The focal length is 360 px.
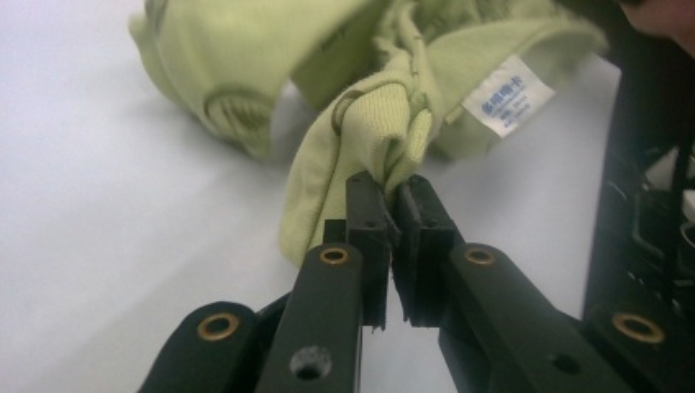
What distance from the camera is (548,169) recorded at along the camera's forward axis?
0.800 ft

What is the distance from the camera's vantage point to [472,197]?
8.06 inches

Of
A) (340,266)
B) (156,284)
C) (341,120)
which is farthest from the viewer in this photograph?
(156,284)

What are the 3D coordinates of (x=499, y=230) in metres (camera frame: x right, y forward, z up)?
(0.083, 0.196, -0.018)

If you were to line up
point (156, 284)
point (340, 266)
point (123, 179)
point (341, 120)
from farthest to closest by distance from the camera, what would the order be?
point (123, 179)
point (156, 284)
point (341, 120)
point (340, 266)

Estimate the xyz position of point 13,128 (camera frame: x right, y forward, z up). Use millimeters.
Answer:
(-145, 153, 30)

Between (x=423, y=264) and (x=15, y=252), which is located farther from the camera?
(x=15, y=252)

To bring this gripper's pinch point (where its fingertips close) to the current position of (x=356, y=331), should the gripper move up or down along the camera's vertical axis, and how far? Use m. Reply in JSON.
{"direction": "down", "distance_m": 0.019}

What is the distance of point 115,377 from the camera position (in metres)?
0.11

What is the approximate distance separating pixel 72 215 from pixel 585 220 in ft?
0.88

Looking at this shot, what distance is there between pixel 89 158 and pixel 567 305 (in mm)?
237

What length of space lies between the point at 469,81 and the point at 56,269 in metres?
0.17

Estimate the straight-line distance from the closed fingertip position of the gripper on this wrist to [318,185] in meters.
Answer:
0.02

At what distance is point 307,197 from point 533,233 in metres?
0.14

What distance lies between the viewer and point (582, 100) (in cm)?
31.6

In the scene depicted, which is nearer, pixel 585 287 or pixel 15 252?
pixel 15 252

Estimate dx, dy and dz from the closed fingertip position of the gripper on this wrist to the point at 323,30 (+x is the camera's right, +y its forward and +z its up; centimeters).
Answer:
(-1.9, 2.2, 6.5)

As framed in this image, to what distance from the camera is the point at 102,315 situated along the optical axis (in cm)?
12.0

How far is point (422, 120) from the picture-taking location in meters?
0.11

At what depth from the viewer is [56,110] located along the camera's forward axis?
0.16 metres

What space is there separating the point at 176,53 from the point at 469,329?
0.455 ft

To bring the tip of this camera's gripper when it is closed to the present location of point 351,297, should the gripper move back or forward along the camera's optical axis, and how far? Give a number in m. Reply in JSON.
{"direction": "back", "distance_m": 0.050}

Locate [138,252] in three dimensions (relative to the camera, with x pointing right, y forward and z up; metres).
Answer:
(-0.080, 0.135, -0.022)

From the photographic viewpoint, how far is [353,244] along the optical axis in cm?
7.8

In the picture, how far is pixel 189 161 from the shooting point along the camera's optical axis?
0.17 meters
